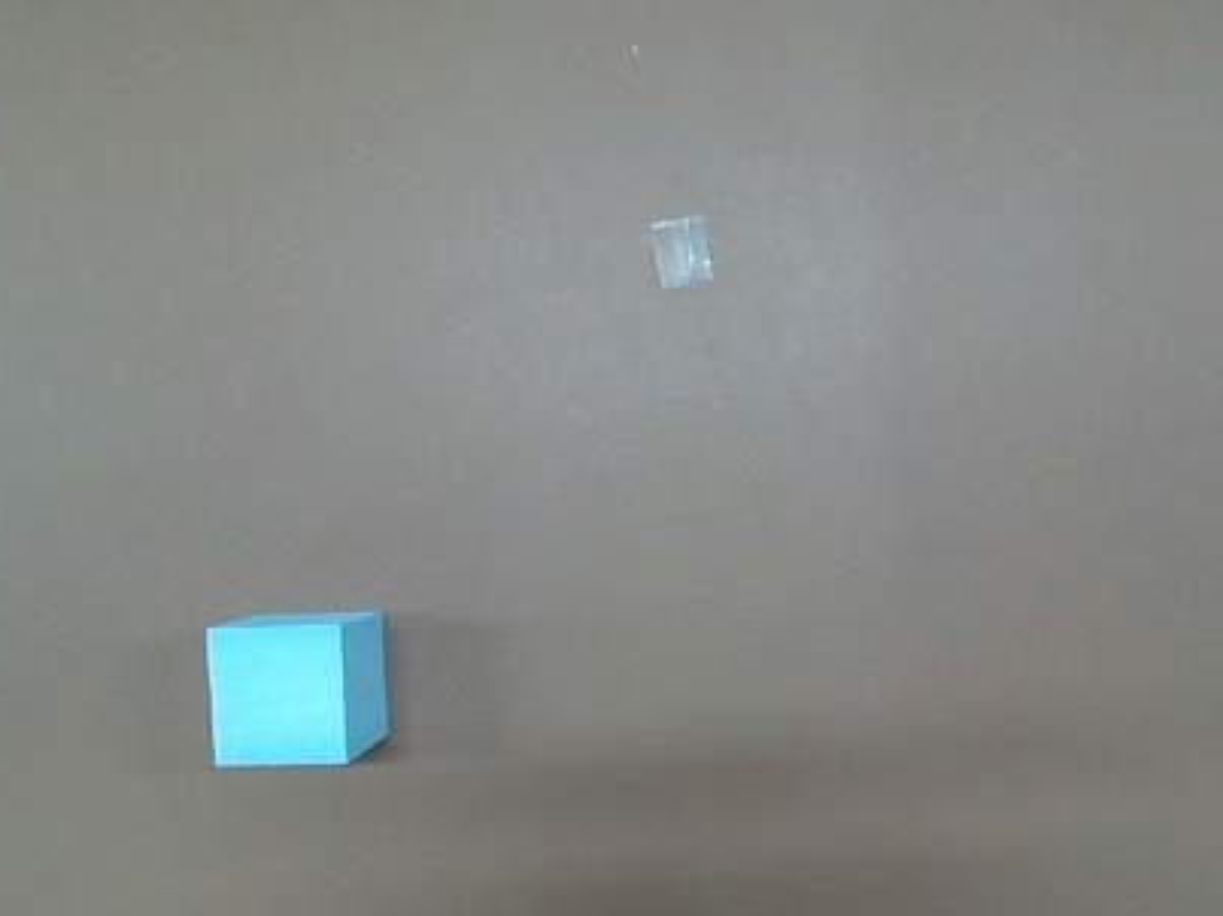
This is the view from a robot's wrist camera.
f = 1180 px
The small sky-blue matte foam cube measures 2.9 inches across.
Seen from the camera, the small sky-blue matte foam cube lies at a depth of 20.1 inches.
